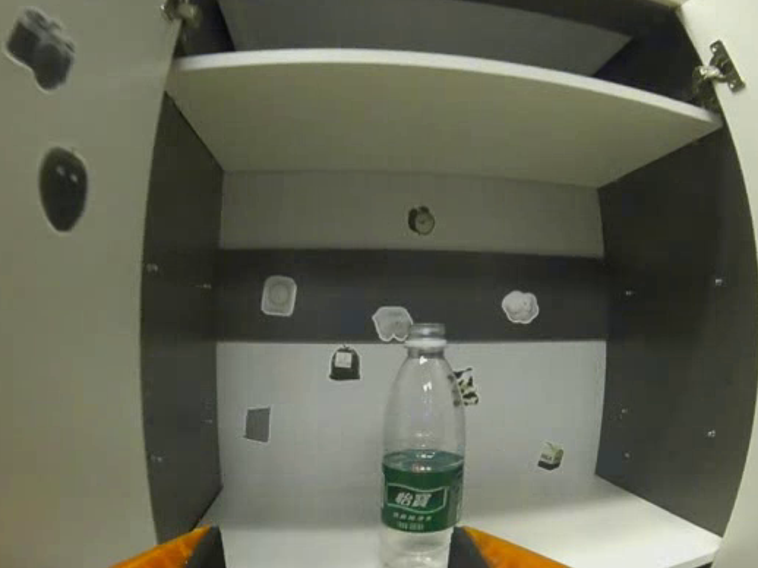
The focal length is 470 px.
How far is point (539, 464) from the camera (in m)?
0.54
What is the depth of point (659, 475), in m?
0.40
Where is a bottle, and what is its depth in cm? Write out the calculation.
Pixel: (422, 441)
Endpoints: (384, 454), (463, 457)
Apparent size = sqrt((463 - 384)^2 + (457 - 454)^2) = 79 px
Actual size: about 5.6 cm
Depth = focal length * actual size / apparent size = 470 * 5.6 / 79 = 33.3 cm
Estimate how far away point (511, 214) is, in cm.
53.9
